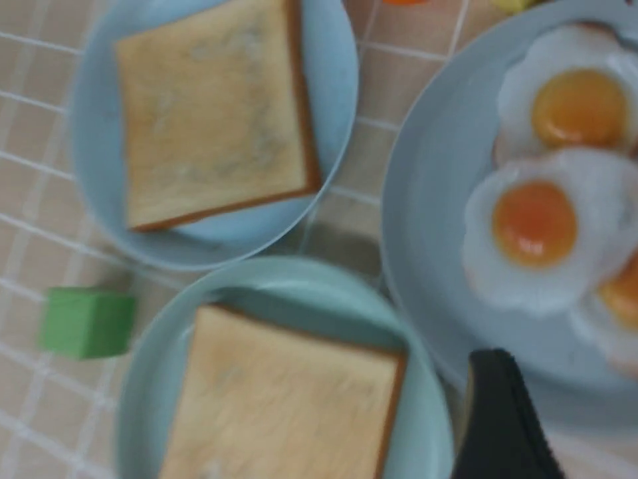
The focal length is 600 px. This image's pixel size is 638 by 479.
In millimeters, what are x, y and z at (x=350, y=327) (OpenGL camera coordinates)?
(16, -46, -310)

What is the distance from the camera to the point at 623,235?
255mm

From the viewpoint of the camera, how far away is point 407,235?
297mm

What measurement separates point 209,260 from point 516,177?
0.566ft

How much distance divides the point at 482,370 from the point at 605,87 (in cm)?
21.4

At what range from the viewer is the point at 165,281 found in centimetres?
36.7

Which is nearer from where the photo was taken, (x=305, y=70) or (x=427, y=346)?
(x=427, y=346)

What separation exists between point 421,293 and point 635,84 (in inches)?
5.29

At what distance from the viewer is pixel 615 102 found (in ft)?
0.864

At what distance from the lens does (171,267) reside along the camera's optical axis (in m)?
0.349

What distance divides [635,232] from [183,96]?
24.7 centimetres

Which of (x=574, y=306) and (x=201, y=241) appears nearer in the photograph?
(x=574, y=306)

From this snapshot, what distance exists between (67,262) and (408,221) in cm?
23.1

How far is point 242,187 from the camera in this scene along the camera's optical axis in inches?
12.93

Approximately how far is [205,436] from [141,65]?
21.3 cm

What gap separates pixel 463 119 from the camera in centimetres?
29.6

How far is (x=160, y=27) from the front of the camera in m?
0.365

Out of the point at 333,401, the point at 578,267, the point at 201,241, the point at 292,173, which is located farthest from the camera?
the point at 201,241

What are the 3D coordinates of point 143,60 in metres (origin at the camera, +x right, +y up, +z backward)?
(-0.101, 0.104, -0.363)

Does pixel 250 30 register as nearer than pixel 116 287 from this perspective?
Yes

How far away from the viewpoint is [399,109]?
0.318 metres

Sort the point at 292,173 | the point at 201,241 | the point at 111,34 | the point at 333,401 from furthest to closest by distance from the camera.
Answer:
1. the point at 111,34
2. the point at 201,241
3. the point at 292,173
4. the point at 333,401

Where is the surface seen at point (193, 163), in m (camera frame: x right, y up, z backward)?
(-0.070, 0.042, -0.345)
